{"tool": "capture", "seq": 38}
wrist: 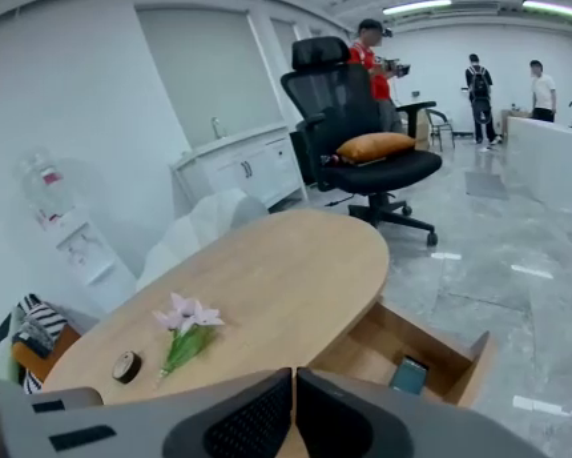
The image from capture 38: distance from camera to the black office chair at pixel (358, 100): 1043 millimeters
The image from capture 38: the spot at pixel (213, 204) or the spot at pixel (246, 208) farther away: the spot at pixel (213, 204)
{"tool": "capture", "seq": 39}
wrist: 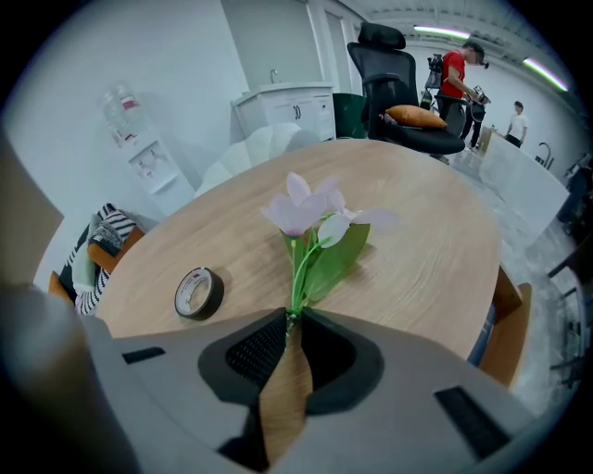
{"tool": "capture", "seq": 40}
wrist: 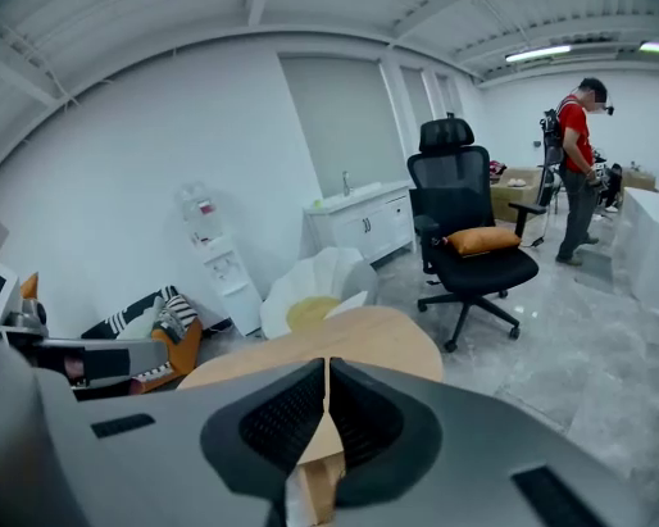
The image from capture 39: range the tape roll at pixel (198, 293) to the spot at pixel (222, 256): 52 millimeters
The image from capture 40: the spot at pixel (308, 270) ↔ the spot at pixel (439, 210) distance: 1015 millimeters
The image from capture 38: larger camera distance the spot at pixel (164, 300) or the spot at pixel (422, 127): the spot at pixel (422, 127)
